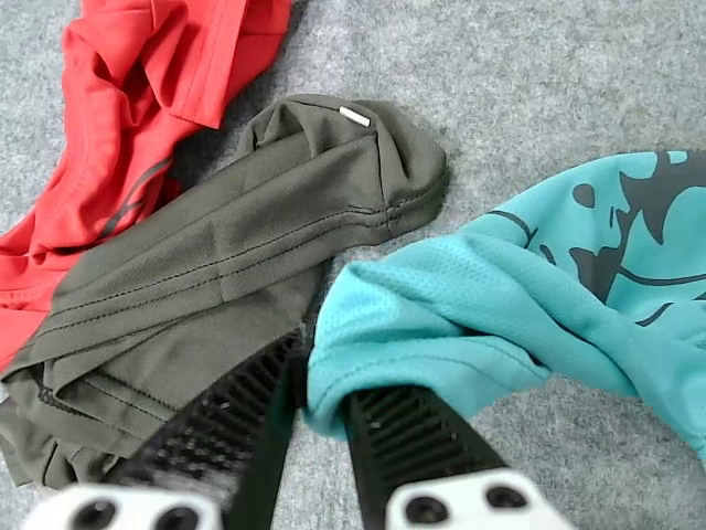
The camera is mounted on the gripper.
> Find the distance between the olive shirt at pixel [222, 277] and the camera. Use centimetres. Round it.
22
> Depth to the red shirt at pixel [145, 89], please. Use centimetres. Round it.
24
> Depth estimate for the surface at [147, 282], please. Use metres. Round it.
0.21
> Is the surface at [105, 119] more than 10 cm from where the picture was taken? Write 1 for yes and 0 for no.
1
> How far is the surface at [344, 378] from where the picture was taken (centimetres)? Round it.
11
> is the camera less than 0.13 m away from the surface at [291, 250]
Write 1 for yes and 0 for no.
0
